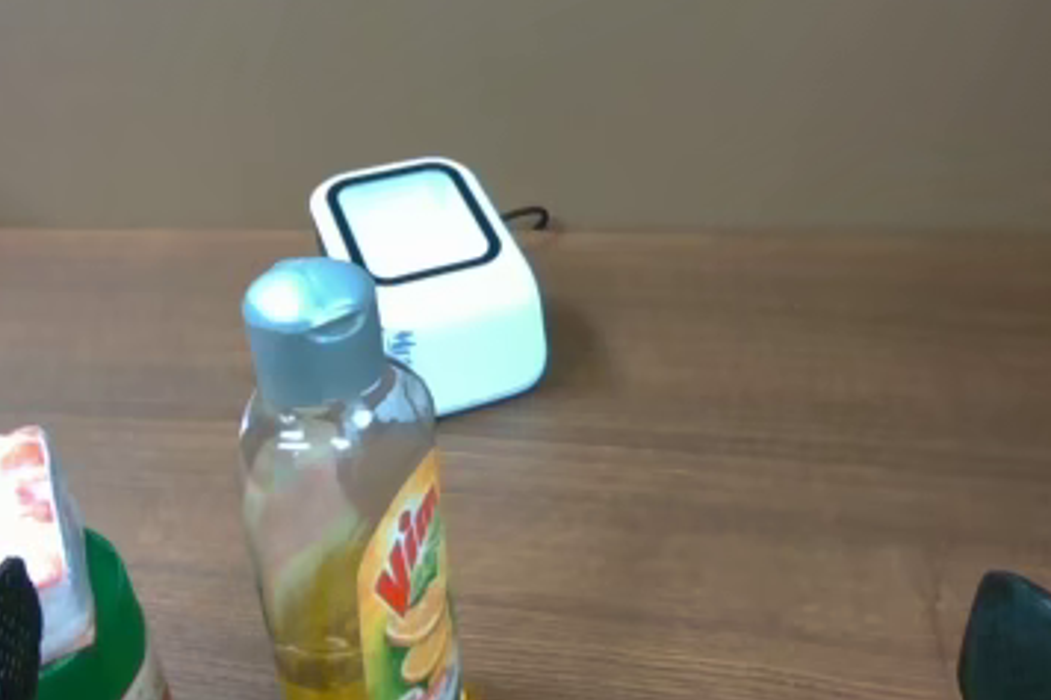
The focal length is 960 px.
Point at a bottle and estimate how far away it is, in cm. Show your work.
Position in the image: (343, 509)
Opposite edges: (251, 543), (441, 517)
Apparent size = √((441 − 251)² + (543 − 517)²) = 192 px
Physical size ≈ 4.8 cm
Depth = focal length × physical size / apparent size = 960 × 4.8 / 192 = 24.0 cm
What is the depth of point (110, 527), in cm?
40.3
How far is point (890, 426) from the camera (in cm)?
42.6
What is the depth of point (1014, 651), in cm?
8.6
